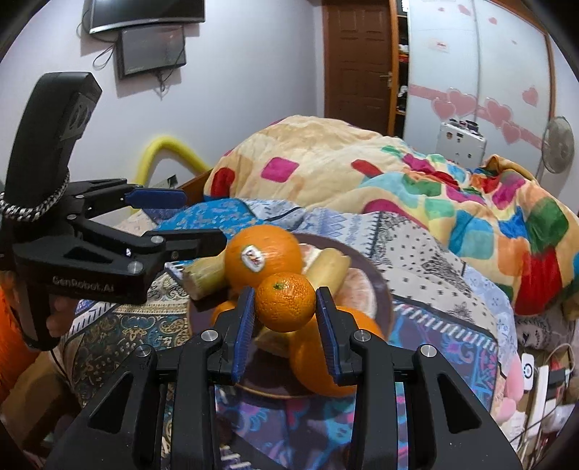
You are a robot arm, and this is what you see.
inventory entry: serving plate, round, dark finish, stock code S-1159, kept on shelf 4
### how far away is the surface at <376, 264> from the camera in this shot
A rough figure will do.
roughly 26 cm

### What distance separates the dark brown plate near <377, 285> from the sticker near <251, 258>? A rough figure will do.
roughly 13 cm

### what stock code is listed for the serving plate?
the stock code listed is S-1159.

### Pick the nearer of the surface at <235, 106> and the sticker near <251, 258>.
the sticker near <251, 258>

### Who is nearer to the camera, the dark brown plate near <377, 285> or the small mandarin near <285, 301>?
the small mandarin

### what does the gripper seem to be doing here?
it seems to be picking up or placing a small orange fruit over a plate of fruit.

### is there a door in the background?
yes, there is

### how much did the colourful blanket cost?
i can't tell the blanket's price from a photo.

